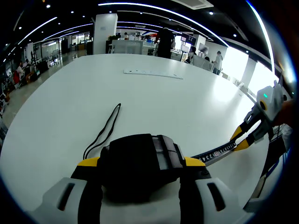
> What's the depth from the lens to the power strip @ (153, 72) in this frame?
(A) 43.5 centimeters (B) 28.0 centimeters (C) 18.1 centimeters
(A) 43.5 centimeters
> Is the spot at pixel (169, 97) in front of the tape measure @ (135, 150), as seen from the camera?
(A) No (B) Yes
(A) No
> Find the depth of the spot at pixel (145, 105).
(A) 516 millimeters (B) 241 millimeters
(B) 241 millimeters
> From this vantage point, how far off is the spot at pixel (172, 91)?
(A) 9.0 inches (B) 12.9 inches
(B) 12.9 inches
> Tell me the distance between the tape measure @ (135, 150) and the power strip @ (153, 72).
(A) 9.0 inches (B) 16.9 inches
(B) 16.9 inches
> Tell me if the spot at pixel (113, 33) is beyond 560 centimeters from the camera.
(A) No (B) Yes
(A) No
